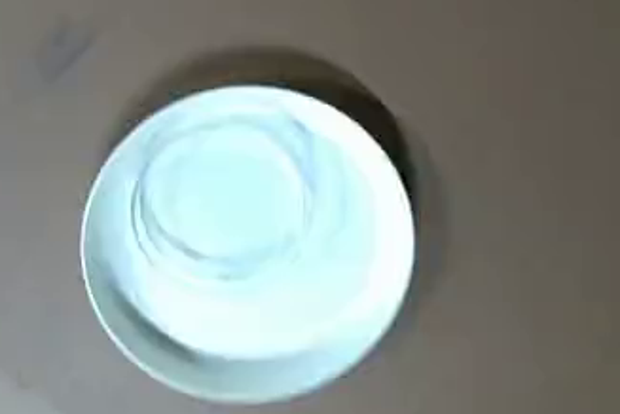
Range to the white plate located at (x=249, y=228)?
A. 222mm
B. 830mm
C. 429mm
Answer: C.
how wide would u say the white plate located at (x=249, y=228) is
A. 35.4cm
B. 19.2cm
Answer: B.
